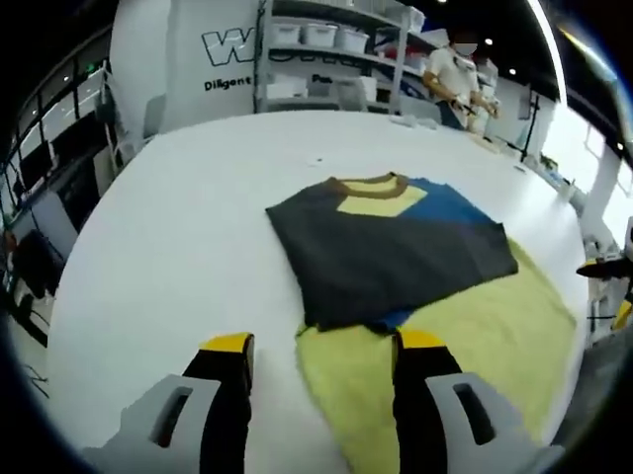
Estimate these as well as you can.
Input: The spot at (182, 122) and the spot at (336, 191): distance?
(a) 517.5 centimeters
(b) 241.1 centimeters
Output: (b)
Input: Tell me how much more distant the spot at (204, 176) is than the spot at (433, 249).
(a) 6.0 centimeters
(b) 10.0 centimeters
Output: (b)
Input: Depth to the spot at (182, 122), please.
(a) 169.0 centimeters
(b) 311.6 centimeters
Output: (a)
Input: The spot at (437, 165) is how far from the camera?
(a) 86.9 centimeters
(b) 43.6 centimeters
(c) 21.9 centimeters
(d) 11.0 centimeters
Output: (b)
